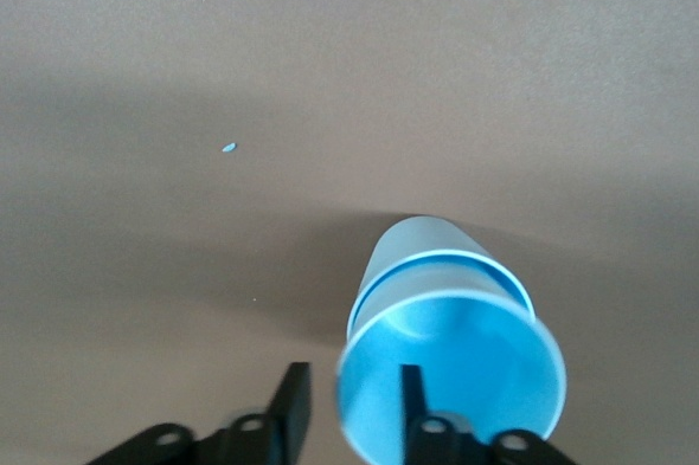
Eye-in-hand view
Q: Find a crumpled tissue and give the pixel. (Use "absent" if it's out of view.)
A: absent
